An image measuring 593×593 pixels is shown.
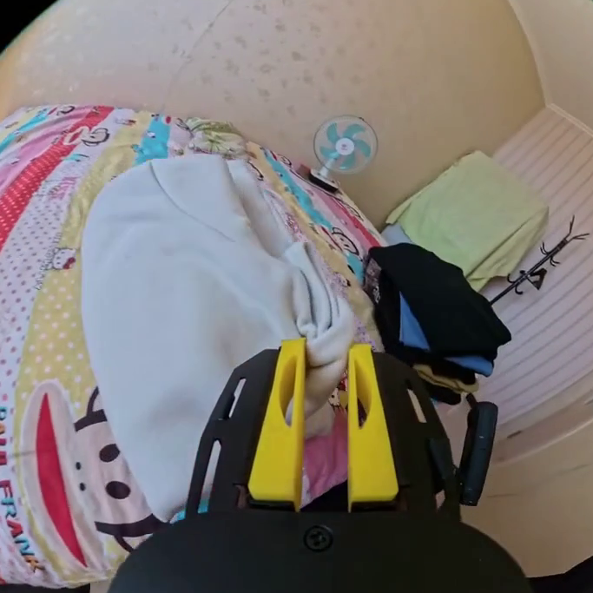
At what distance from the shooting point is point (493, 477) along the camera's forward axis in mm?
892

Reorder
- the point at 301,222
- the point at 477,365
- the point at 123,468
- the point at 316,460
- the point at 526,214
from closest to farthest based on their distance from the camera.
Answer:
the point at 123,468 → the point at 316,460 → the point at 477,365 → the point at 301,222 → the point at 526,214

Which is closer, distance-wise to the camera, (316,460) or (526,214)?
(316,460)

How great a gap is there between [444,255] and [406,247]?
1.482 m

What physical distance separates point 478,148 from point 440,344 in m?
2.471

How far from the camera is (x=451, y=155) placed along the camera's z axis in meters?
1.797

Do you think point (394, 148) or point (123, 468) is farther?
point (394, 148)

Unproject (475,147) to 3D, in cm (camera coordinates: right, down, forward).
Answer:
(159.2, -152.8, 174.1)

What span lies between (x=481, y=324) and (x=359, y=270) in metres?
0.469

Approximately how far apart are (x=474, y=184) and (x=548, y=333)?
148.4cm

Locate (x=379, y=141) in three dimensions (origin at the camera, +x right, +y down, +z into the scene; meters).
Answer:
(0.554, -1.152, 1.566)

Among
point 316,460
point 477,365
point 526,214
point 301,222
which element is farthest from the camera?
point 526,214

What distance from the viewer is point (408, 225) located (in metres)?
2.080

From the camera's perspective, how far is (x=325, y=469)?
28.1 centimetres

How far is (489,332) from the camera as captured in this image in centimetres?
42.0

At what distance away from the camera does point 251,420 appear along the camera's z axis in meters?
0.076

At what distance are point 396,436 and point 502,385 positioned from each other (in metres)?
2.577

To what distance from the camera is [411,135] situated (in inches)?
62.07

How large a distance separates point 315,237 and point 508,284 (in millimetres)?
1897

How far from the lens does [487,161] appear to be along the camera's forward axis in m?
1.666

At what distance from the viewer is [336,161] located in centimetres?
140.2

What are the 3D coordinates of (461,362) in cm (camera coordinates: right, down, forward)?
(36.6, 13.4, 45.1)

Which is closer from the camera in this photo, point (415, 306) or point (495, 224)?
point (415, 306)
